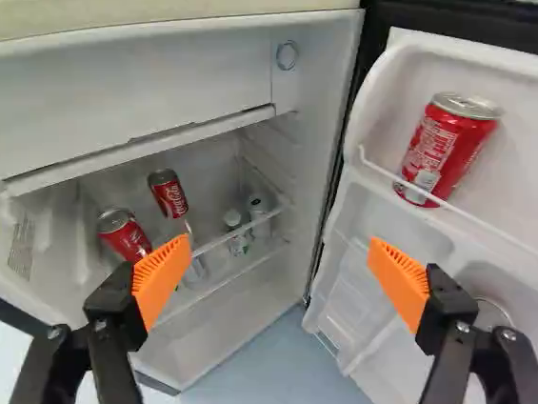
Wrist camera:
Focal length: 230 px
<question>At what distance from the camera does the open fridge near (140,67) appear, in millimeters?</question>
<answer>229 millimeters.</answer>
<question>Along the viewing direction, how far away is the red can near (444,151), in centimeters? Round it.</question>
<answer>20 centimeters.</answer>
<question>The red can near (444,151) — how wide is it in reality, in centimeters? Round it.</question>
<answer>5 centimeters.</answer>
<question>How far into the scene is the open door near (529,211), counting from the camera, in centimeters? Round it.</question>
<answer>20 centimeters.</answer>
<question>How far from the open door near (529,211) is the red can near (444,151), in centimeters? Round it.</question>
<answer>10 centimeters.</answer>
